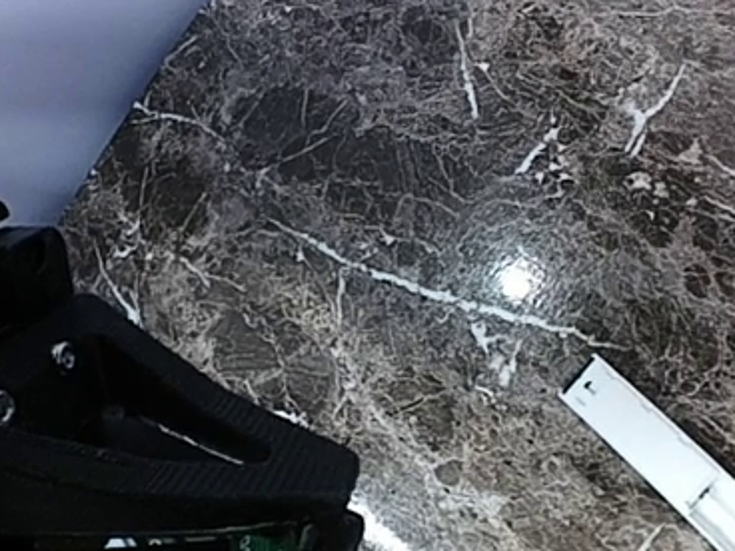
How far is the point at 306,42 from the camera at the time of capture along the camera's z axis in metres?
0.562

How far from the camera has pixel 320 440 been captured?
0.403 ft

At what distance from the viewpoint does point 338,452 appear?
0.121 metres

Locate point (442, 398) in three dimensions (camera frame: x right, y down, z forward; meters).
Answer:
(0.045, 0.073, 0.403)

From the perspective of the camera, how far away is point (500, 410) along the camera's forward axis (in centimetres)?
38.2

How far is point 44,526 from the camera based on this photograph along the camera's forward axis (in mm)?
100

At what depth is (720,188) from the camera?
1.164ft

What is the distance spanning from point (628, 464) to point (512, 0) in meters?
0.324

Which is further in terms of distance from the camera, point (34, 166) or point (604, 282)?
point (34, 166)

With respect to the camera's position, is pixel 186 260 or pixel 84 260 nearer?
pixel 186 260

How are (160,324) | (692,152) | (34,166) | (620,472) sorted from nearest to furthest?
1. (620,472)
2. (692,152)
3. (160,324)
4. (34,166)

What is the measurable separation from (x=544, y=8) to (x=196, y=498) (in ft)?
1.442

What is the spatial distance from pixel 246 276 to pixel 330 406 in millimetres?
130

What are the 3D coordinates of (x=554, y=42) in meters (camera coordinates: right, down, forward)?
(0.131, -0.155, 0.438)

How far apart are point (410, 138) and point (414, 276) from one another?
103 mm

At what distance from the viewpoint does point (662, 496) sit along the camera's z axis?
0.323 m

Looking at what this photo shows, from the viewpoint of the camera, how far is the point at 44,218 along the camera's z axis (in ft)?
2.350

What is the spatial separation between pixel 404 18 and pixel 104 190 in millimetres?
343

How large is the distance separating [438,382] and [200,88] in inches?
14.75

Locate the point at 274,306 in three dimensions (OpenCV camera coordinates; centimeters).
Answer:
(-6.6, 2.2, 48.7)

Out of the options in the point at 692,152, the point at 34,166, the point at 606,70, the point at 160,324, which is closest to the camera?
the point at 692,152

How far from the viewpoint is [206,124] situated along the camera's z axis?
0.593 metres
